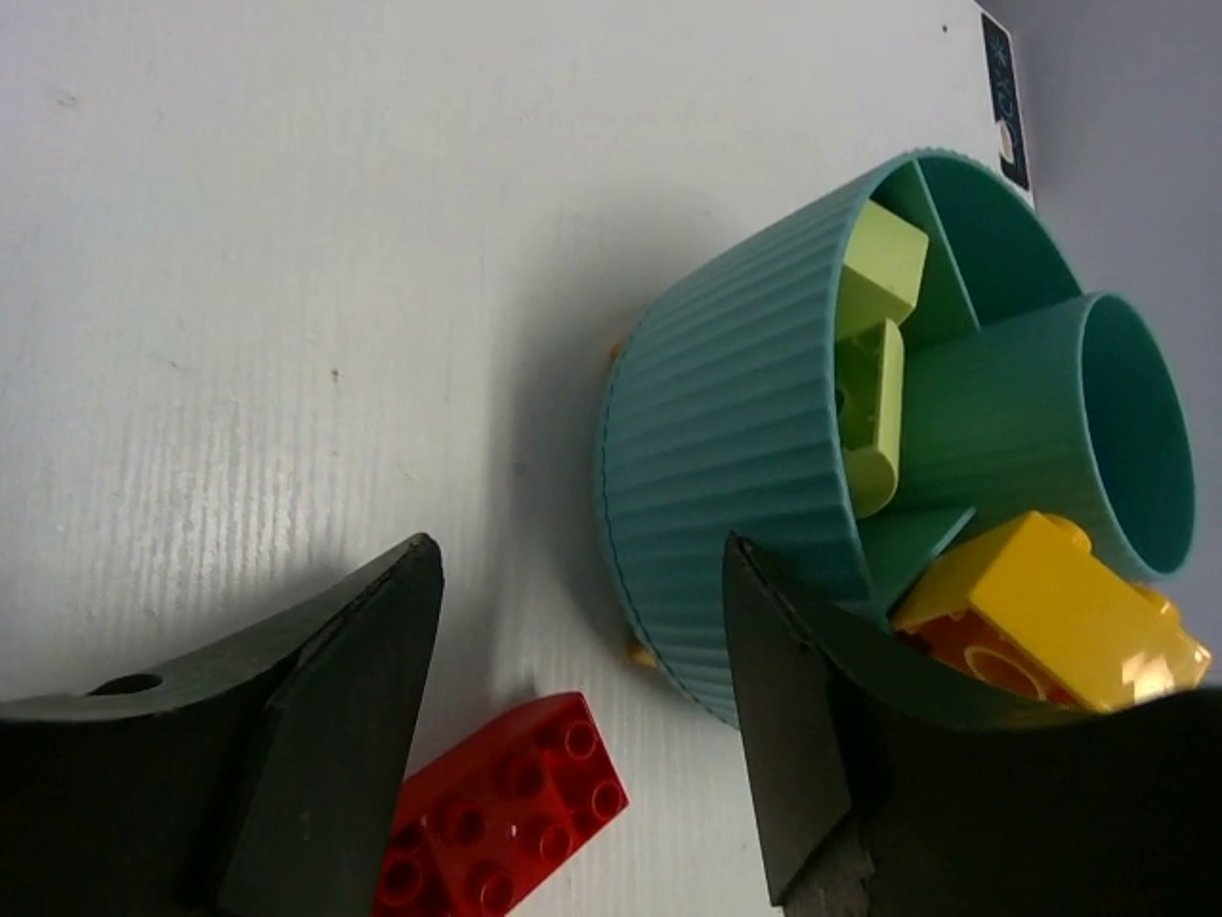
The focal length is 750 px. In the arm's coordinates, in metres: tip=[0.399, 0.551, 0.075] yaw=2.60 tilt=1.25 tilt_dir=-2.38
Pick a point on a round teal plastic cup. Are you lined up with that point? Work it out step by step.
Round teal plastic cup: at (1045, 411)
Where the gripper would land if lowered straight down: (463, 576)
Offset right in the image ≈ 0.059 m
Offset up in the image ≈ 0.025 m
Image right, in the arm's axes = (cos(yaw), sin(yaw)) = (cos(2.60), sin(2.60)) = (-0.857, 0.516)
Image up, in the arm's axes = (-sin(yaw), cos(yaw)) = (-0.516, -0.857)
Move = offset right × image right + offset up × image up = 0.059 × (-0.857, 0.516) + 0.025 × (-0.516, -0.857) = (-0.063, 0.009) m
Goal = tip + move = (0.399, 0.551) + (-0.063, 0.009) = (0.336, 0.560) m
Length of the move = √((-0.063)² + 0.009²) = 0.064 m
Lined up (within 0.02 m)? 0.064 ≥ 0.02, so no
